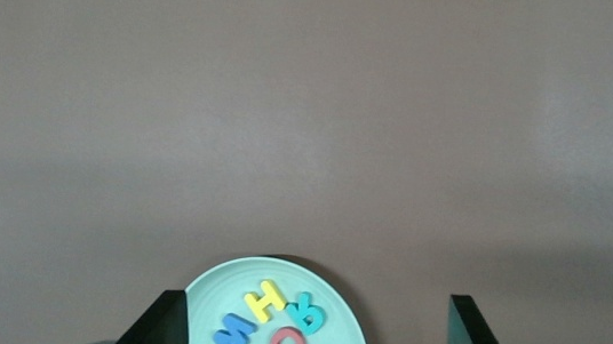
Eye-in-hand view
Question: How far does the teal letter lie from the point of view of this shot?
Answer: The camera is 41.6 centimeters from the teal letter.

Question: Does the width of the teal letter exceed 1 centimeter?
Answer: Yes.

